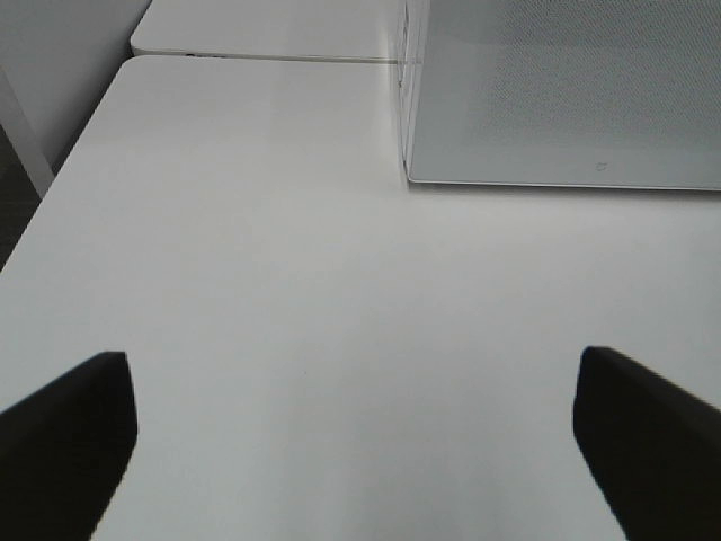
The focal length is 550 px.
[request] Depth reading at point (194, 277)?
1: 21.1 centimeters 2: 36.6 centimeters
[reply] 2
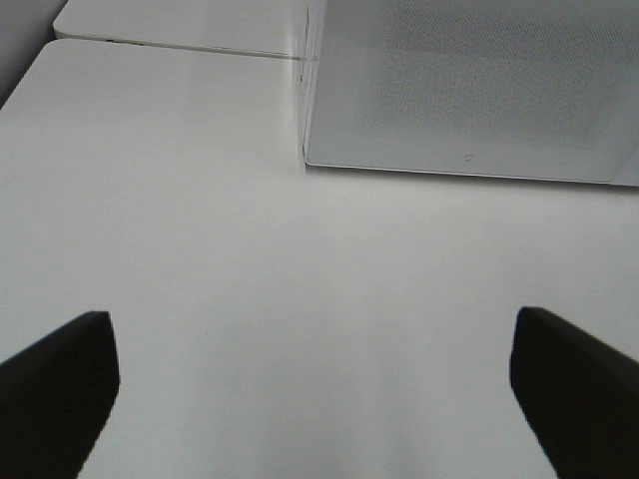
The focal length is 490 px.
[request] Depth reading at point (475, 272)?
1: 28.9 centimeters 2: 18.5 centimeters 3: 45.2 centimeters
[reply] 3
